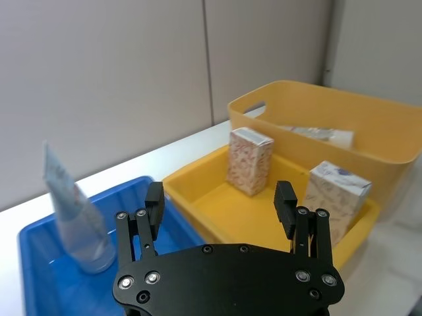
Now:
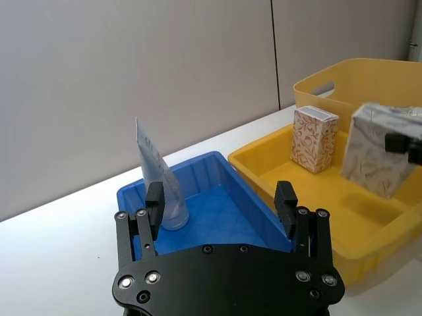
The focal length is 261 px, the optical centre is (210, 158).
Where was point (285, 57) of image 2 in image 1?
[218, 74]
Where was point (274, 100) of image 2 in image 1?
[206, 116]
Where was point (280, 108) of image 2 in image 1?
[213, 124]
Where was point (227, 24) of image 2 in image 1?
[158, 35]
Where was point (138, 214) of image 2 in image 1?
on the gripper
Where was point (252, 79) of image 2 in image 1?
[186, 95]
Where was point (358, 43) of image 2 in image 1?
[283, 65]
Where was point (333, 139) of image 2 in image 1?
[268, 162]
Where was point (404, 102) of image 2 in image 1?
[325, 125]
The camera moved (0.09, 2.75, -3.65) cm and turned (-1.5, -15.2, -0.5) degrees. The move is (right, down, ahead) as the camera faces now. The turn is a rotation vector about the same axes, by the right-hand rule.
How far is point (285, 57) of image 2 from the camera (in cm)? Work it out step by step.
In image 1: (218, 74)
Lens distortion: small
Without the rotation = (218, 74) rotated by (1.5, 15.2, 0.5) degrees = (291, 63)
Disparity in x = 291 - 285 = 6 px, too small to triangulate
Depth by eye ≈ 61.6 cm
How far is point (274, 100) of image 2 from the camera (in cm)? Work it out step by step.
In image 1: (206, 116)
Lens distortion: small
Without the rotation = (206, 116) rotated by (1.5, 15.2, 0.5) degrees = (277, 108)
Disparity in y = 108 - 100 = 8 px, too small to triangulate
Depth by eye ≈ 66.4 cm
